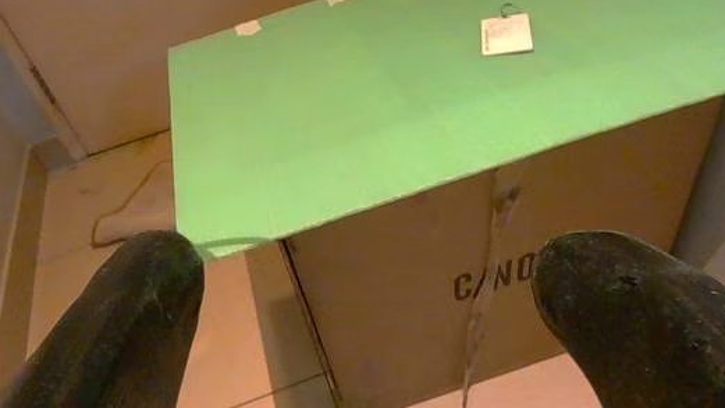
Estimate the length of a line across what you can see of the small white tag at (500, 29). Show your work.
Physical size ≈ 5.2 cm
Edge pixels: (481, 31), (531, 27)
Apparent size = √((531 − 481)² + (31 − 27)²) = 50 px
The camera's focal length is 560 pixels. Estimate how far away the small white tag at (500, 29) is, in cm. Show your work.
Depth = focal length × physical size ÷ apparent size = 560 × 5.2 ÷ 50 = 58.2 cm
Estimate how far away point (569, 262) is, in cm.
9.3
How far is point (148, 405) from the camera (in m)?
0.073
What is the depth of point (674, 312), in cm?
7.0
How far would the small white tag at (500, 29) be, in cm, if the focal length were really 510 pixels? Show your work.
Depth = focal length × physical size ÷ apparent size = 510 × 5.2 ÷ 50 = 53.0 cm
